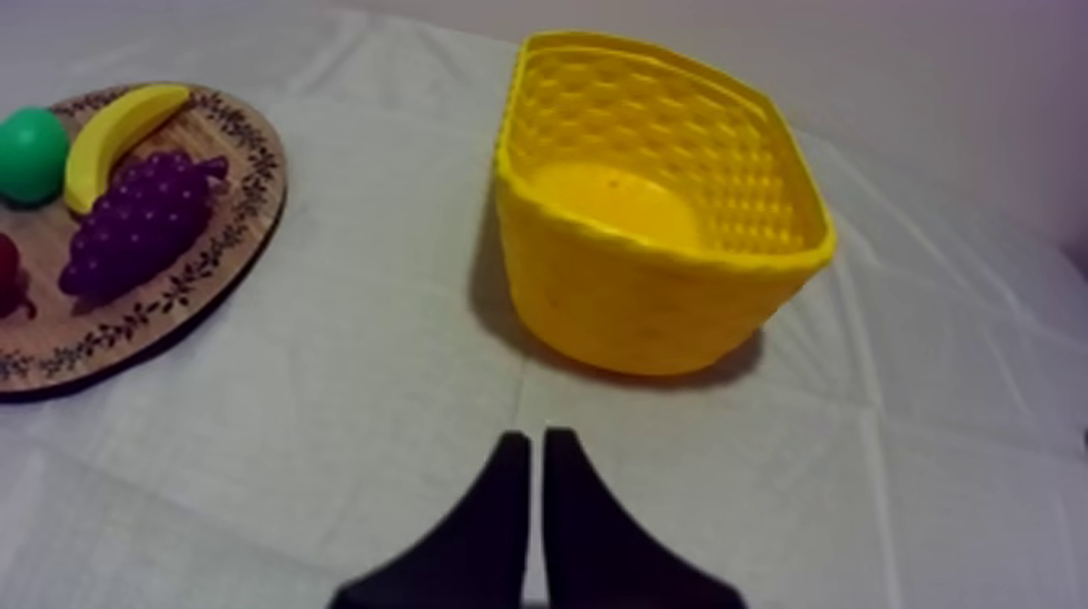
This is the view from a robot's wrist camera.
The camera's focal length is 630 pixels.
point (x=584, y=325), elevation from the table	3.8 cm.
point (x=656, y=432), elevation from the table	0.0 cm.
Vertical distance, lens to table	26.2 cm.
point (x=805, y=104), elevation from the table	3.2 cm.
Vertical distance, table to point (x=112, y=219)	4.3 cm.
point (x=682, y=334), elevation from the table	4.8 cm.
